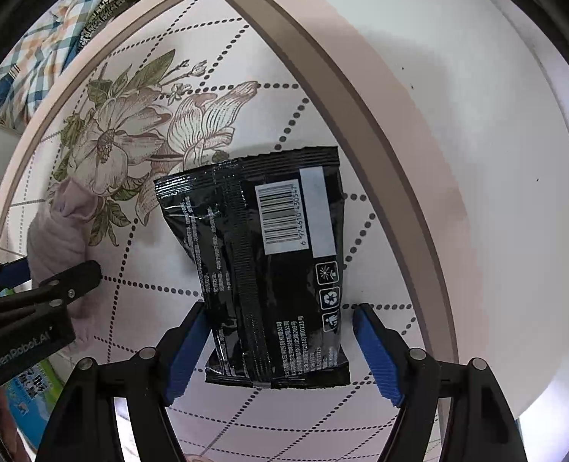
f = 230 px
What's the camera depth reading for the still-lying black pouch at (x=267, y=253), in centimeters?

9.4 centimetres.

Can you estimate how far the spot at pixel (x=420, y=128) is from the still-lying black pouch at (x=267, y=253), in centimeters?

9.9 centimetres.

Where along the depth axis is the spot at pixel (x=400, y=123), counting from the camera, in centimeters?

9.8 centimetres.

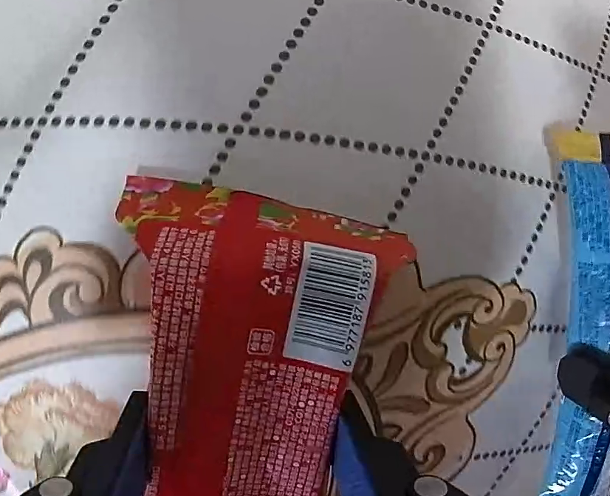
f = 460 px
What's the camera depth reading for the red snack packet at (x=257, y=341), in centimeters?

10.8 centimetres.

Can you estimate how far the spot at pixel (x=395, y=29) is from the spot at pixel (x=410, y=300), in centimeters?

9.7 centimetres.

Where along the depth axis is the spot at pixel (x=212, y=384), counting from the camera, in centimeters?

10.6 centimetres.

